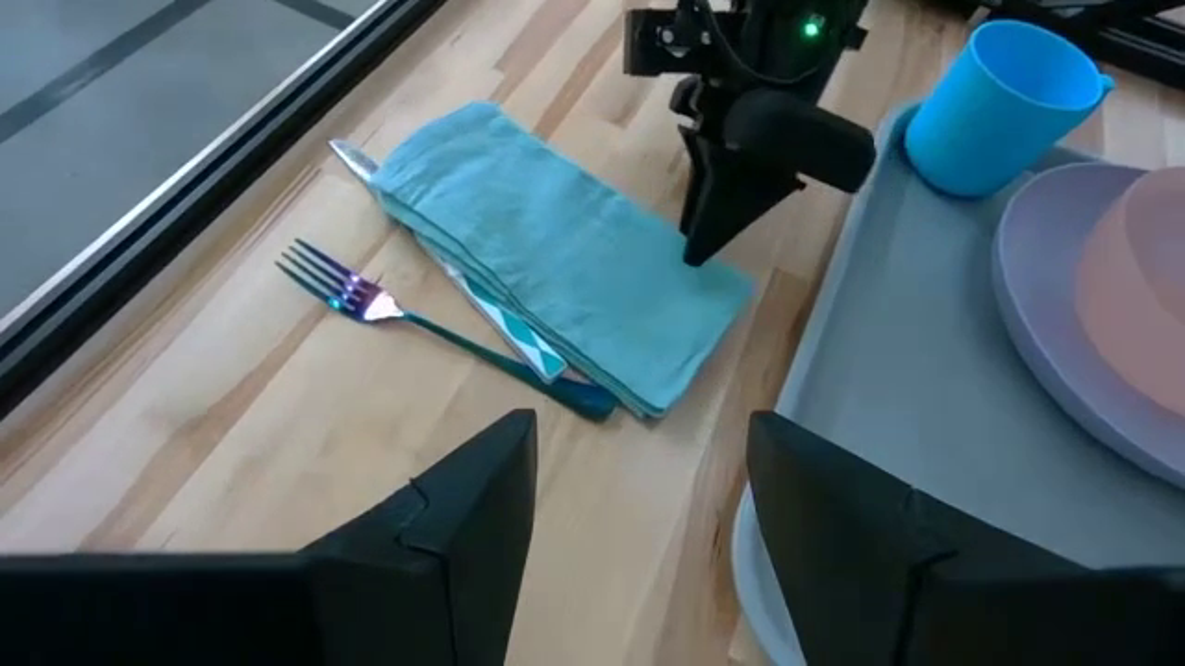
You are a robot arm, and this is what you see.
Camera distance of the knife? Use centimetres. Round it. Leave out the unit.
34
Looking at this picture, how long is the teal cloth napkin? Use centimetres. Round it. Leave out the unit.
24
how far apart the fork at x=343, y=289 and the knife at x=521, y=335
Use centimetres. Round it. Leave out the unit.
11
Estimate the real-world distance between the mug at x=989, y=86 and the teal cloth napkin at x=548, y=239. Use centimetres. Round it. Leave out the unit.
30
